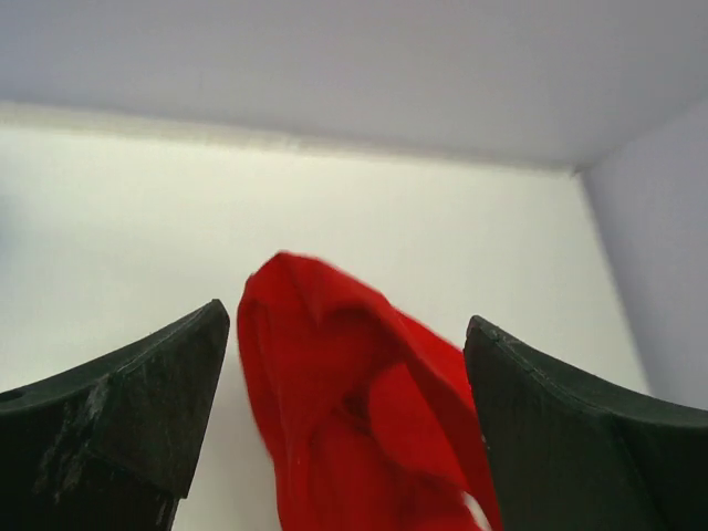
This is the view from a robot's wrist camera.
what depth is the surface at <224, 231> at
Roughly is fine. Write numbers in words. forty-seven centimetres
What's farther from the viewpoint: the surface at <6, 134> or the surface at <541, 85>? the surface at <541, 85>
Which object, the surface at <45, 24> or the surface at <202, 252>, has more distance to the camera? the surface at <202, 252>
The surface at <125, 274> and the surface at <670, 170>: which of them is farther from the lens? the surface at <670, 170>
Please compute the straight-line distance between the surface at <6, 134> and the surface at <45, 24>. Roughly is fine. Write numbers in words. thirteen centimetres
